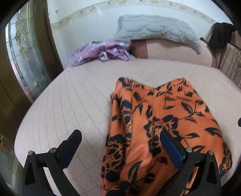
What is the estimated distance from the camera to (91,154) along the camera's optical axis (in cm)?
15.1

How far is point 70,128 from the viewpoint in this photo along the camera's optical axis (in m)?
0.201

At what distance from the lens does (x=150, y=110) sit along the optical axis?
146mm

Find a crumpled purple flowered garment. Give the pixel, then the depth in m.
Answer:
[101,52], 0.503 m

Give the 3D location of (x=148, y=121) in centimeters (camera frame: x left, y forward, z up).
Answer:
(-4.0, 12.6, -2.5)

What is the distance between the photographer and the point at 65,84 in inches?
15.48

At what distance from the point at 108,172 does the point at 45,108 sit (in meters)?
0.333

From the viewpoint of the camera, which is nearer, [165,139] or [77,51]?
[165,139]

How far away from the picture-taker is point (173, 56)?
521 mm

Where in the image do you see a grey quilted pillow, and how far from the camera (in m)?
(156, 28), 0.401 m

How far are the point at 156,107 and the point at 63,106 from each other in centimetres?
27.7

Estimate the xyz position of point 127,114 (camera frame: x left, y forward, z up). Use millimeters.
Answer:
(-10, 126, -15)

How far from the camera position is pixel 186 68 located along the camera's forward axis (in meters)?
0.416

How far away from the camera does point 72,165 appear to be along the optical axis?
134 mm

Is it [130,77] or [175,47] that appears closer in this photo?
[130,77]

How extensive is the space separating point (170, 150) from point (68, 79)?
1.686 ft

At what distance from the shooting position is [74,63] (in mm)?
559

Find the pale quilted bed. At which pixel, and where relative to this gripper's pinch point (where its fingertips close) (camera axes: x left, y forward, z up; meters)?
[75,96], offset (0.157, 0.169, 0.059)

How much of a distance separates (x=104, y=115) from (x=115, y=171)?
0.144 m

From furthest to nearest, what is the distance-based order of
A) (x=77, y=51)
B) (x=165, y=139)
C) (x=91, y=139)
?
(x=77, y=51)
(x=91, y=139)
(x=165, y=139)

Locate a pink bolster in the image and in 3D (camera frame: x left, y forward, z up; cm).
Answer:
[177, 51], at (-40.8, 48.7, 37.0)
